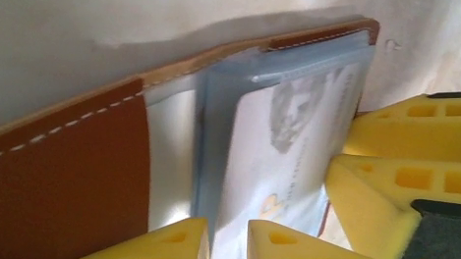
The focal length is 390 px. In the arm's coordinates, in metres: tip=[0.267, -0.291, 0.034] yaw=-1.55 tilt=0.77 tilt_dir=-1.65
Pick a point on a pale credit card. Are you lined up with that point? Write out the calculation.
Pale credit card: at (296, 142)
Where the gripper would land, going straight down: (198, 211)
Offset right in the picture: about 0.032 m
Offset up in the picture: about 0.009 m
Picture right, in the arm's axes = (cos(yaw), sin(yaw)) = (cos(-1.55), sin(-1.55)) = (0.021, -1.000)
Picture up, in the arm's axes = (-sin(yaw), cos(yaw)) = (1.000, 0.021)
Move = offset right * picture right + offset up * picture up = 0.032 * (0.021, -1.000) + 0.009 * (1.000, 0.021) = (0.010, -0.032) m
Target = tip + move = (0.267, -0.291) + (0.010, -0.032) = (0.277, -0.323) m
Length of the move = sqrt(0.010^2 + (-0.032)^2) = 0.034 m
Lined up (within 0.02 m)? 0.034 >= 0.02, so no
